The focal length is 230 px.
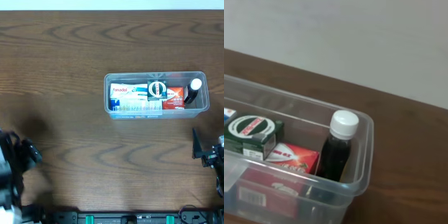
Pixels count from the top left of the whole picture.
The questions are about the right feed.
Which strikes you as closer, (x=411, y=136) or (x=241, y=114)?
(x=241, y=114)

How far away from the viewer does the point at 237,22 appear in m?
0.609

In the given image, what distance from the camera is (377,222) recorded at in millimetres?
286

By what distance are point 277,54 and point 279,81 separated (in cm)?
11.8

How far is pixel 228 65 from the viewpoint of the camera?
0.565 meters

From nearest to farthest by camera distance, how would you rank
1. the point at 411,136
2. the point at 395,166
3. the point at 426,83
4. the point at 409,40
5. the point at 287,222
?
the point at 287,222, the point at 395,166, the point at 411,136, the point at 409,40, the point at 426,83

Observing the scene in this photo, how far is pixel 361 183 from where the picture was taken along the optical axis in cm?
20.4

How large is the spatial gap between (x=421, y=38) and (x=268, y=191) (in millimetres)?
482

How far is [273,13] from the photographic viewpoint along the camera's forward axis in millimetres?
580

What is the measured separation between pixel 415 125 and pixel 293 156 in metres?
0.305

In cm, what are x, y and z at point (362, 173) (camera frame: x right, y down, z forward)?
(2.4, 5.7, 21.5)

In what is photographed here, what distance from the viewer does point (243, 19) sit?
0.603 metres

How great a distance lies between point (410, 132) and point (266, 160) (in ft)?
0.996

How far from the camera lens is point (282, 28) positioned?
23.34 inches

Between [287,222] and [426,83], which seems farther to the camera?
[426,83]

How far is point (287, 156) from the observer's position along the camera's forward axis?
0.961 ft

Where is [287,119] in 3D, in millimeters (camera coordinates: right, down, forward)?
(-67, 10, 325)

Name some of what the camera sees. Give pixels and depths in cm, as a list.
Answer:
- pale wall (397, 35): 54.8 cm
